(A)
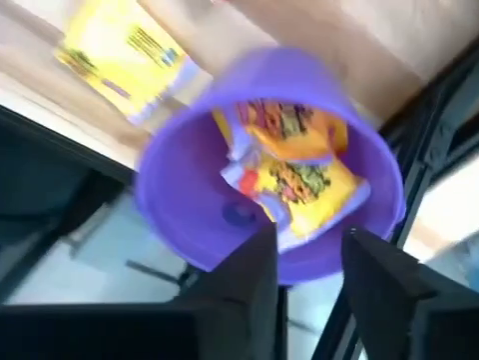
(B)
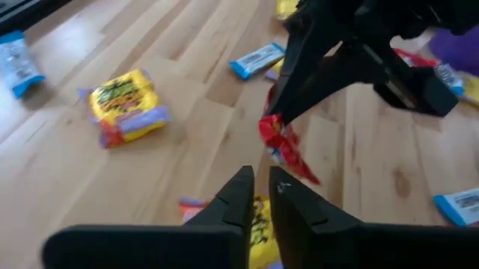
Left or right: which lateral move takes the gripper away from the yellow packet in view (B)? right
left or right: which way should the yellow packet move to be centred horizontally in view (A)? right
